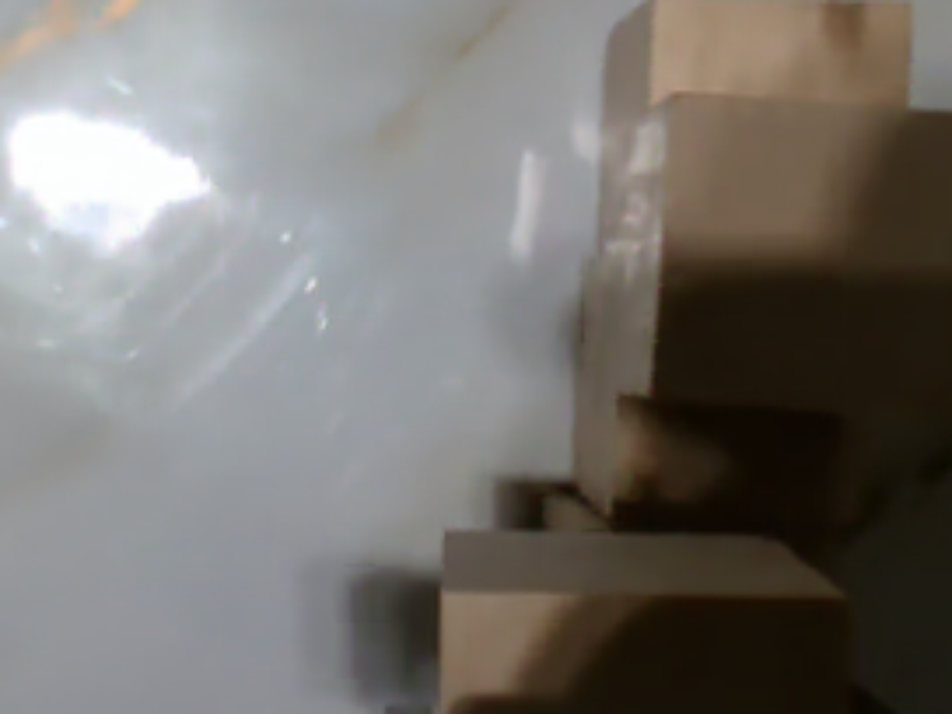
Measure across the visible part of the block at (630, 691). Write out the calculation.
Actual size ≈ 4.4 cm
Endpoints: (442, 691), (848, 691)
Apparent size = 848 − 442 = 406 px
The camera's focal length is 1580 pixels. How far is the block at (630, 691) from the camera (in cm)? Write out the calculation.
Depth = focal length × actual size / apparent size = 1580 × 4.4 / 406 = 17.1 cm
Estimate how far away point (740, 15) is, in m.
0.294
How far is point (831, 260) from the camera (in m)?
0.248
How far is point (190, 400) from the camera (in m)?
0.348
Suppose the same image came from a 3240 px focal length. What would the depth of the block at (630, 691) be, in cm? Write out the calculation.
Depth = focal length × actual size / apparent size = 3240 × 4.4 / 406 = 35.1 cm
